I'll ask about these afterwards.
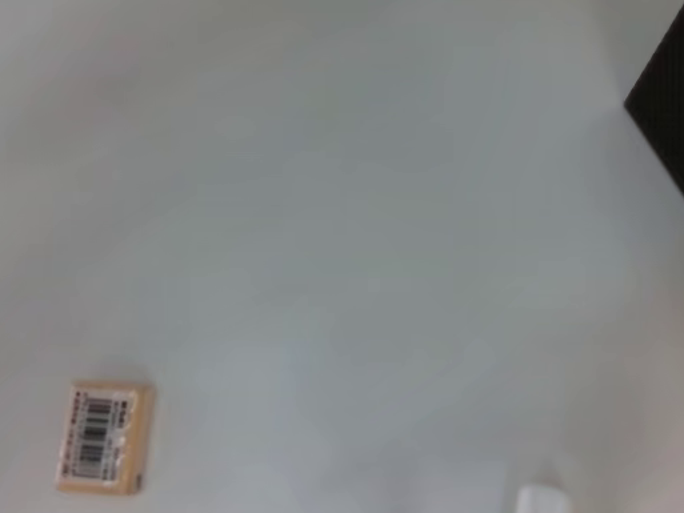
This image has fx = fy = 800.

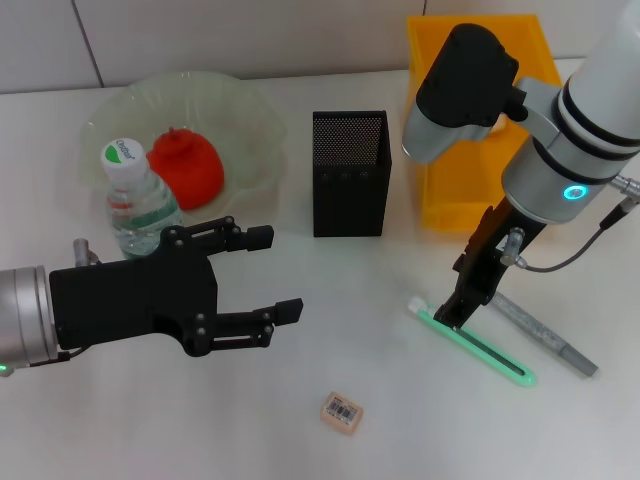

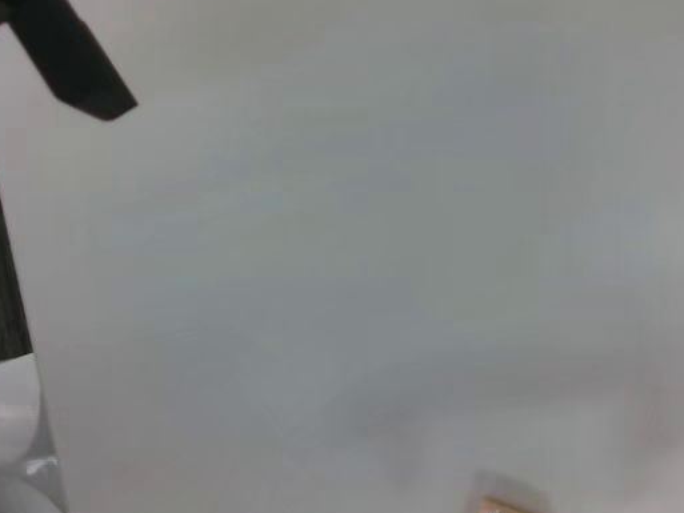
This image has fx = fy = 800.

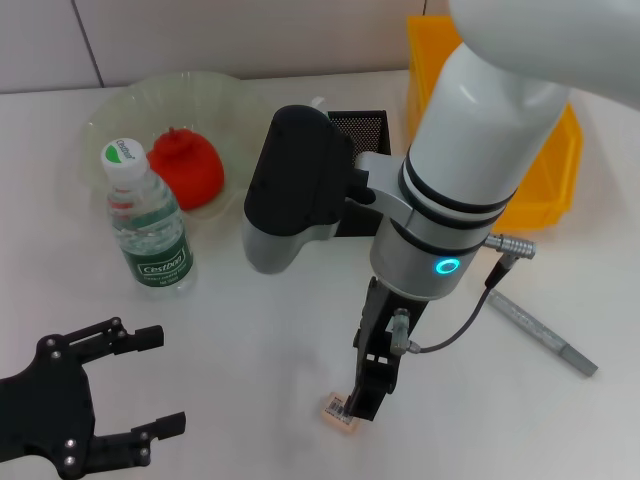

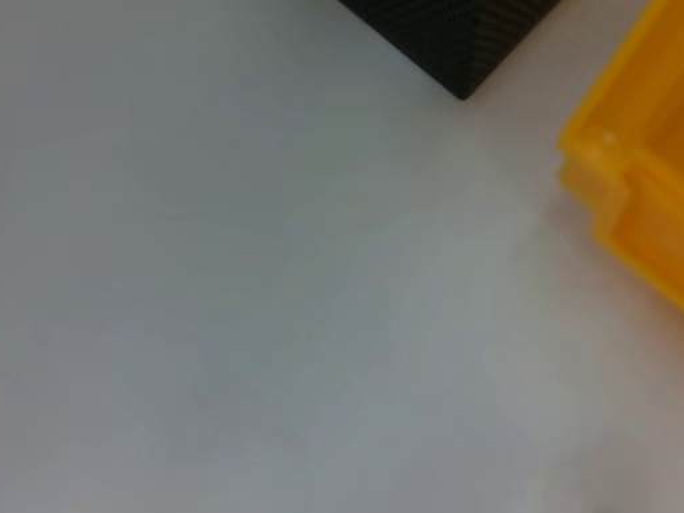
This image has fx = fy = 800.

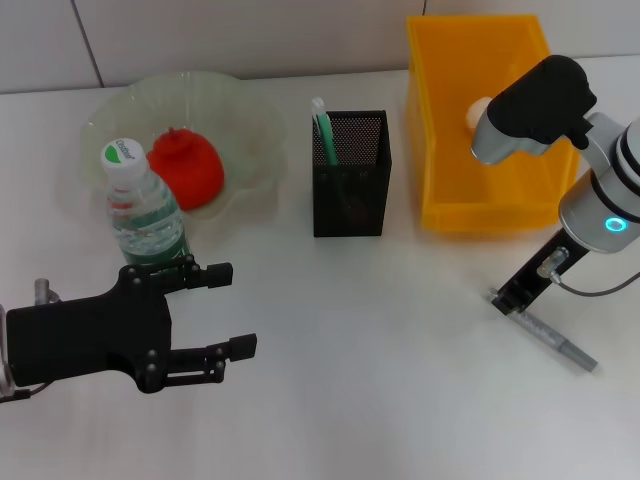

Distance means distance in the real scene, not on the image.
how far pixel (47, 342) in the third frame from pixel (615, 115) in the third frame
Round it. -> 20cm
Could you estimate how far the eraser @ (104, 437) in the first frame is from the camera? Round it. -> 24cm
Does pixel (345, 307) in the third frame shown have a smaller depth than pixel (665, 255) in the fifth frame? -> No
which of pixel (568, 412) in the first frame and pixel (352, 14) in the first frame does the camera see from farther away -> Pixel (352, 14) in the first frame
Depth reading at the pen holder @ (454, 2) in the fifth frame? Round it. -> 18cm
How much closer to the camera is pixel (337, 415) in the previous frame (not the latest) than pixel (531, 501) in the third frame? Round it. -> 3cm
